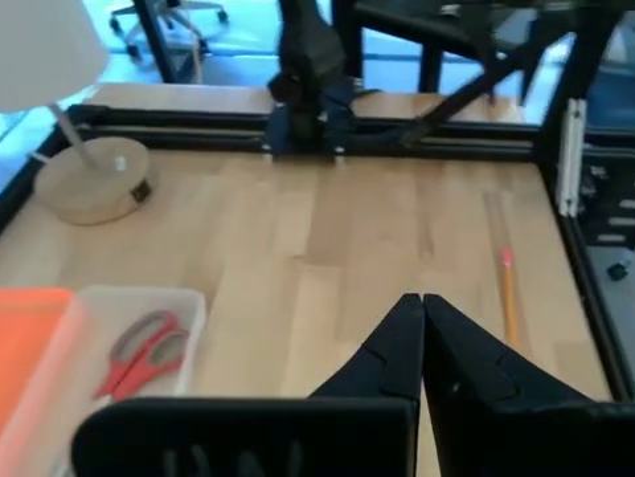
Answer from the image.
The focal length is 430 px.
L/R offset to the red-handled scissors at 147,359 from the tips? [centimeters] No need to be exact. left 25
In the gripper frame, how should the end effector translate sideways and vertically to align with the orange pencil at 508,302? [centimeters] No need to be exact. right 13, down 18
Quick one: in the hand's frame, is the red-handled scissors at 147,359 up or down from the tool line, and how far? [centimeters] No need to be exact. down 20
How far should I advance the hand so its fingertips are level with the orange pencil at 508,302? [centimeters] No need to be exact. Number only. 34
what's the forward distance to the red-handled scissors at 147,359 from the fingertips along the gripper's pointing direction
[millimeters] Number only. 263
